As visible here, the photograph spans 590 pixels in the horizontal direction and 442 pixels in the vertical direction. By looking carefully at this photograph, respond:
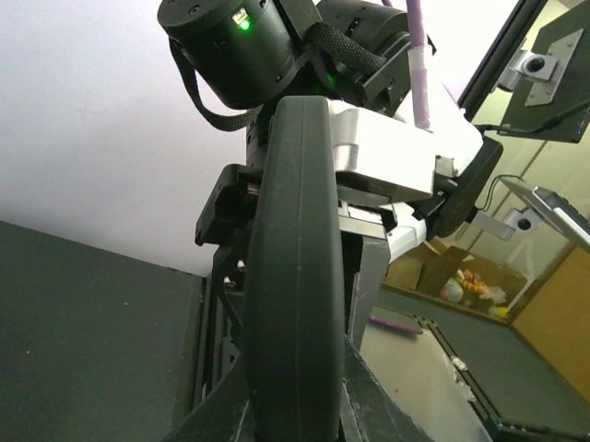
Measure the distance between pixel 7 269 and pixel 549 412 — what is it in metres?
3.08

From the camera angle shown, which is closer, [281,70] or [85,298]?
[281,70]

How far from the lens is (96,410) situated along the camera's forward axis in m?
0.38

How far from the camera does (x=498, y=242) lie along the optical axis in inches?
121.48

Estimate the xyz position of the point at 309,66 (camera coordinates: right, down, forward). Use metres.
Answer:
(0.008, -0.100, 0.230)

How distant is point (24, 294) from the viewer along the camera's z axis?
0.46 m

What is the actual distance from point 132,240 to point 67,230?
0.366ft

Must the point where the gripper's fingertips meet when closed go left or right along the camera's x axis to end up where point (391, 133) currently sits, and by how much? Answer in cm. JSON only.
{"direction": "right", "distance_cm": 3.3}

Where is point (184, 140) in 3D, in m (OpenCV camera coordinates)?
(-0.188, -0.141, 0.610)

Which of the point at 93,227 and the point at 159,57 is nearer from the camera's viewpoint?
the point at 159,57

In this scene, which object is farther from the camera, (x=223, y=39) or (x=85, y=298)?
(x=85, y=298)

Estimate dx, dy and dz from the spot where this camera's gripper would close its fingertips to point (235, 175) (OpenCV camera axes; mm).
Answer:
(-29, -55, 72)

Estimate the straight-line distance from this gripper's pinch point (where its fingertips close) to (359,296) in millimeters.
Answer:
83

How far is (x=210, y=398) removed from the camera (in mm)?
63

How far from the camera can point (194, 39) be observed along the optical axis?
175 millimetres

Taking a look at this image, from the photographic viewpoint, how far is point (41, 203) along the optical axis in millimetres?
622

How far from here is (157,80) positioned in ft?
1.84

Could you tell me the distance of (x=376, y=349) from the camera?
2.321 ft

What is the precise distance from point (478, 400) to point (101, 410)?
2.197ft

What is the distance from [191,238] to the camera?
698 mm

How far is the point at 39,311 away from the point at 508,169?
303.6 centimetres

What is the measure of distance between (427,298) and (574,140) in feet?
9.74

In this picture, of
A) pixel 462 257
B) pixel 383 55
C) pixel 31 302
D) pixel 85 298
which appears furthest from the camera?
pixel 462 257

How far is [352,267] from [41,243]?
56.8 centimetres

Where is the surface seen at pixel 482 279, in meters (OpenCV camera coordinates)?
(1.684, 0.503, 3.252)

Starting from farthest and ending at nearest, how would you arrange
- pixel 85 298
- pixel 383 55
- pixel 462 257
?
pixel 462 257 > pixel 85 298 > pixel 383 55

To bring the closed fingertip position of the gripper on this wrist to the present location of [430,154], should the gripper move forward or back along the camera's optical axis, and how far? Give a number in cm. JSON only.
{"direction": "forward", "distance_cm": 3.9}
